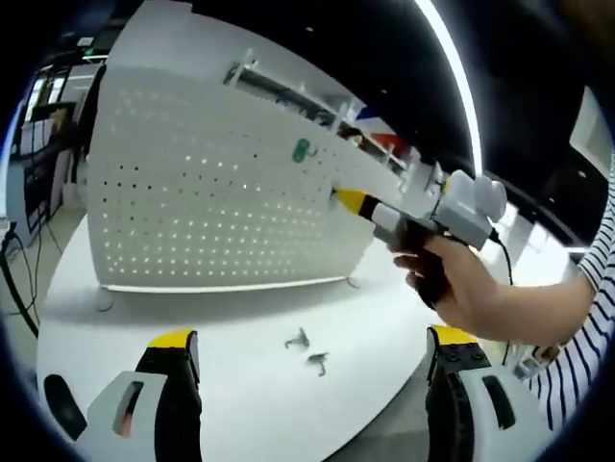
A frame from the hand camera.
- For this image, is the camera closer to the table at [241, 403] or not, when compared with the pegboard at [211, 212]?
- Yes.
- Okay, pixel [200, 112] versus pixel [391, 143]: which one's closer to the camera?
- Pixel [200, 112].
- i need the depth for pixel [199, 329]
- 289 millimeters.
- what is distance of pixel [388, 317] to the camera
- 548 millimeters.
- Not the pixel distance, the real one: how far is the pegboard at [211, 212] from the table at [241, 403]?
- 300 millimeters.
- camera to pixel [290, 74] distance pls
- 2257 millimeters.
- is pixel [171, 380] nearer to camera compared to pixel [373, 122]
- Yes.
